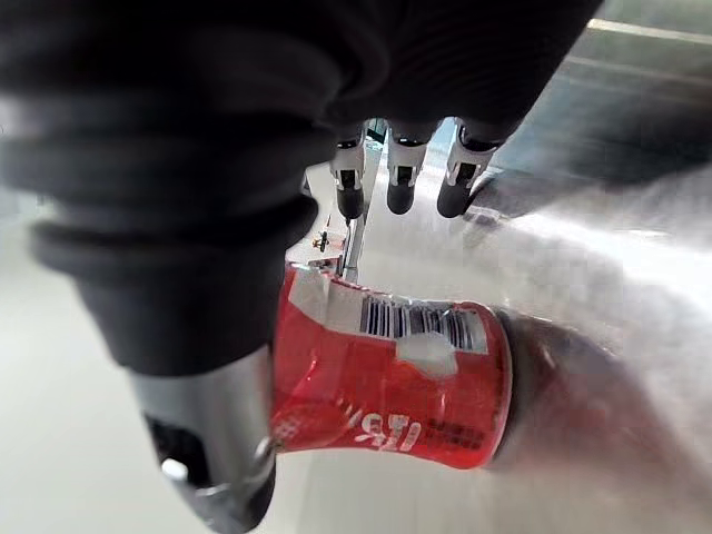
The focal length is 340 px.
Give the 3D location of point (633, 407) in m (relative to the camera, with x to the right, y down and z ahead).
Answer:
(0.096, 0.043, 0.111)

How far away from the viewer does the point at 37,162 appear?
4.6 centimetres

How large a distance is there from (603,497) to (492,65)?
14.1 centimetres

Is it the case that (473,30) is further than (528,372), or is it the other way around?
(528,372)

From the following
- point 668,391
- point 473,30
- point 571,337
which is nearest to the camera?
point 473,30

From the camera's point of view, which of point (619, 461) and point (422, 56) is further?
point (619, 461)

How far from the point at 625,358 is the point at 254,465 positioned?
0.126 metres

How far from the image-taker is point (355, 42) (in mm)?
54

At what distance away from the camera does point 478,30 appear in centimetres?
6.1

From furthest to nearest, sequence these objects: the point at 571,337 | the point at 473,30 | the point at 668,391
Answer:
1. the point at 571,337
2. the point at 668,391
3. the point at 473,30

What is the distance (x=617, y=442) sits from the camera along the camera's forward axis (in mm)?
113

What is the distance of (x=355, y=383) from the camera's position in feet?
0.382

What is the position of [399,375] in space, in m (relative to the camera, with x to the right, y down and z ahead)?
(0.019, 0.035, 0.122)

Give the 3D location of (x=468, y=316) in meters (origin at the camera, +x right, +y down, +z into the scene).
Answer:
(0.048, 0.014, 0.133)

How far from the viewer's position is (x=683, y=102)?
4.35 inches

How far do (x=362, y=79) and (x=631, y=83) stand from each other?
12.2cm

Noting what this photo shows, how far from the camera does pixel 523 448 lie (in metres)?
0.151

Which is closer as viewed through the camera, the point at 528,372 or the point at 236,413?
the point at 236,413

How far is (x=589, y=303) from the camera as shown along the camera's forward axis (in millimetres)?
132

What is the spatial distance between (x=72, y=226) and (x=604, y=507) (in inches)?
6.65

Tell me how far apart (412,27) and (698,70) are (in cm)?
11.7

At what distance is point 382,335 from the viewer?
12.3 centimetres

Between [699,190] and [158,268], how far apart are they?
0.151 metres
